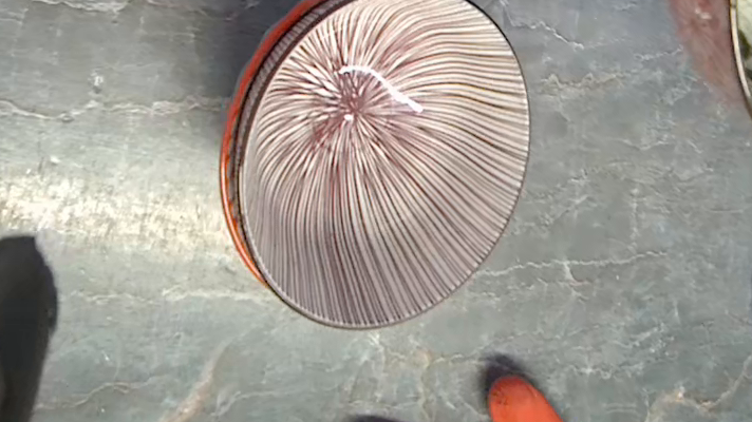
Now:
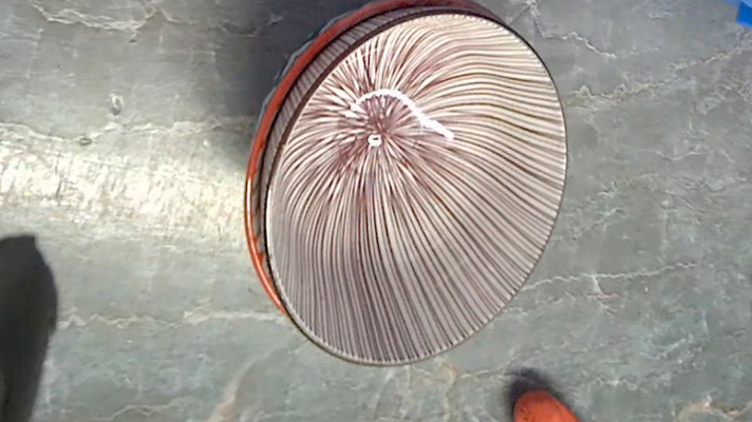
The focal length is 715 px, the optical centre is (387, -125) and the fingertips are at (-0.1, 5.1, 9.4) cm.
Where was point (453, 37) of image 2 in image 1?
[422, 16]
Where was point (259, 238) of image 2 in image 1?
[234, 204]
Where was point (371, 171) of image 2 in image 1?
[344, 148]
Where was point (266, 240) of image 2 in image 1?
[241, 207]
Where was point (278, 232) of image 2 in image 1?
[253, 201]
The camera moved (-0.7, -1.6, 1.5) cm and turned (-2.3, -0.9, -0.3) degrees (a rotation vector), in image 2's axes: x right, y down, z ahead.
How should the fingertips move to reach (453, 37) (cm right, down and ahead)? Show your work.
Match in image 1: (422, 16)
Lens distortion: small
With the camera's turn undone = (422, 16) rotated by (2.3, 0.9, 0.3) degrees = (432, -13)
Parallax in y = -13 - 37 = -50 px
Pixels from centre = -13 - (-125) = 112 px
Depth = (focal length * move down - pixels from centre * move ahead) / parallax = (715 * (-1.6) - 112 * 1.5) / (-50) = (-1144 - 168) / (-50) = -1312 / (-50) = 26.2 cm
Right of the camera: about 2.4 cm
Down from the camera: about 5.6 cm
Offset = (right, down, depth) - fingertips = (2.4, 5.6, 26.2) - (-0.1, 5.1, 9.4) = (2.5, 0.5, 16.8) cm
Between the fingers? no
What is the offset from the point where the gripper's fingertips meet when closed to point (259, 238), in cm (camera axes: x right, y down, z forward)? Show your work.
Match in image 1: (234, 204)
Lens distortion: small
With the camera's turn undone = (234, 204) rotated by (2.3, 0.9, 0.3) degrees = (247, 168)
Parallax in y = 168 - 238 = -70 px
Pixels from centre = 168 - (-125) = 293 px
Depth = (focal length * move down - pixels from centre * move ahead) / parallax = (715 * (-1.6) - 293 * 1.5) / (-70) = (-1144 - 439.5) / (-70) = -1583.5 / (-70) = 22.6 cm
Right of the camera: about -4.1 cm
Down from the camera: about 10.8 cm
Offset = (right, down, depth) - fingertips = (-4.1, 10.8, 22.6) - (-0.1, 5.1, 9.4) = (-4.0, 5.7, 13.2) cm
Between the fingers? no
